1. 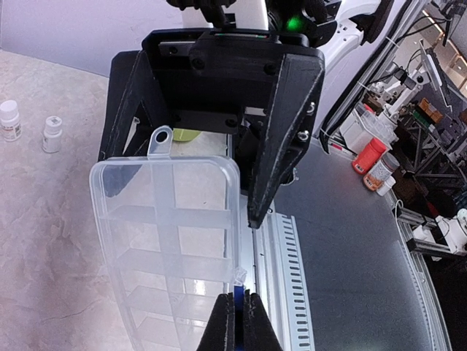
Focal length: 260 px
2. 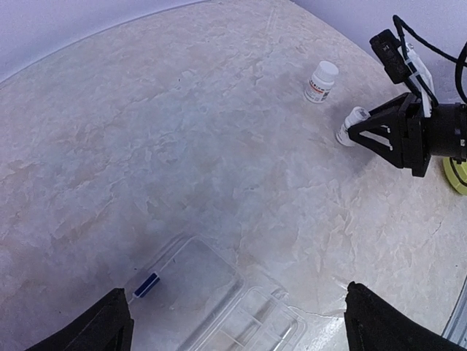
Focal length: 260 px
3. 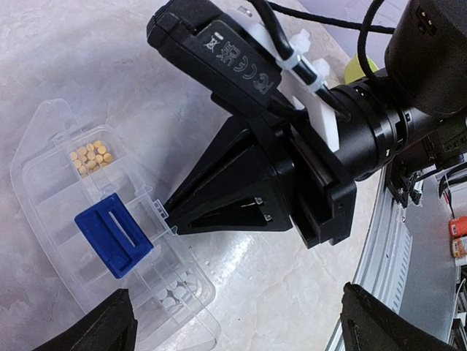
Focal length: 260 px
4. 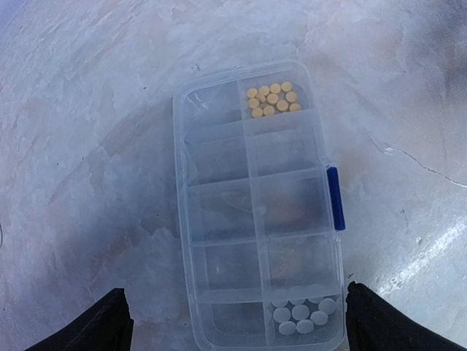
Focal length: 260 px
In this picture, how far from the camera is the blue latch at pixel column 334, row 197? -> 112 mm
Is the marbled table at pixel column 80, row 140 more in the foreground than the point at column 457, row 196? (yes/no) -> no
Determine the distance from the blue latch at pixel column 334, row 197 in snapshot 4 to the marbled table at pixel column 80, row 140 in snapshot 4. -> 166 mm
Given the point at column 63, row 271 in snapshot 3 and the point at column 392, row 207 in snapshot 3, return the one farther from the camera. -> the point at column 392, row 207 in snapshot 3
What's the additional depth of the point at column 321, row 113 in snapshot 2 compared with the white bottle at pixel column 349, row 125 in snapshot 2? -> 56 mm
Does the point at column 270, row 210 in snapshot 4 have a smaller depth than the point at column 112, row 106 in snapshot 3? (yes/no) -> yes
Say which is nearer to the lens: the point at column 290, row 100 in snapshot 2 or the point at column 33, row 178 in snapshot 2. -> the point at column 33, row 178 in snapshot 2
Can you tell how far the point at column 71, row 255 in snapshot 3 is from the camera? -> 127 mm
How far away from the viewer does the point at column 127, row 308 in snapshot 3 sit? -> 88 mm
